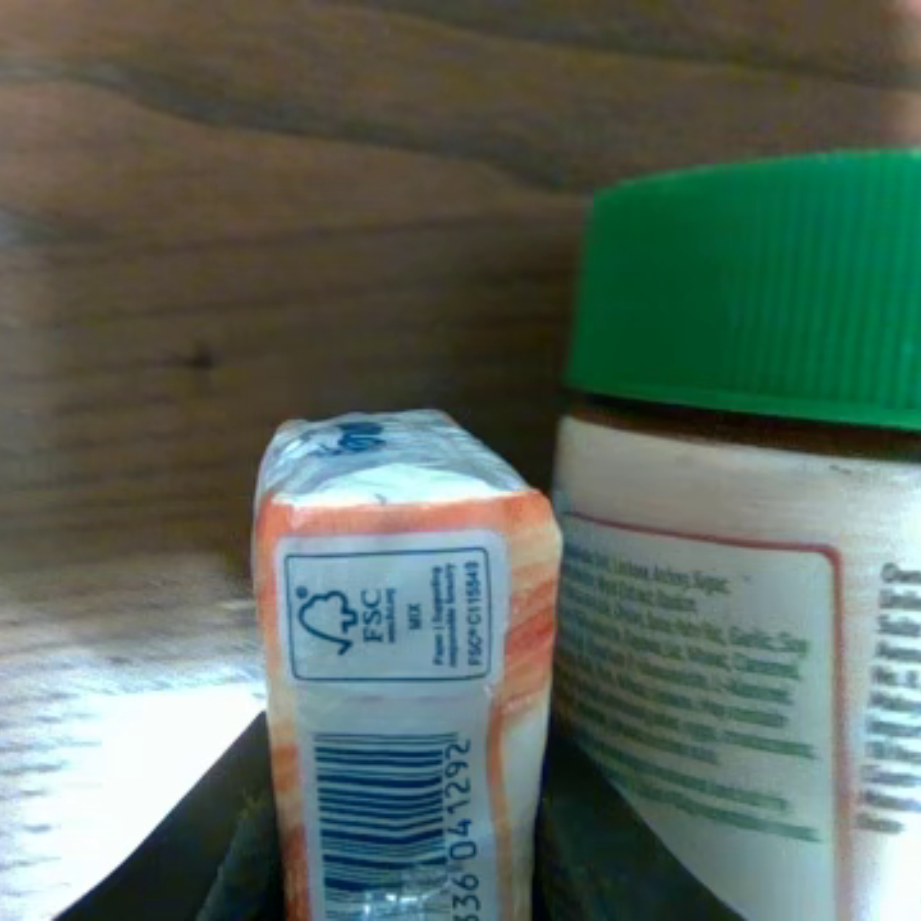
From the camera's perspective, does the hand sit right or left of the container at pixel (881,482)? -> Left
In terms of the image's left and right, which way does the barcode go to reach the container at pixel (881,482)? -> Right
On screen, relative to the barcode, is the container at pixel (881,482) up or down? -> Up
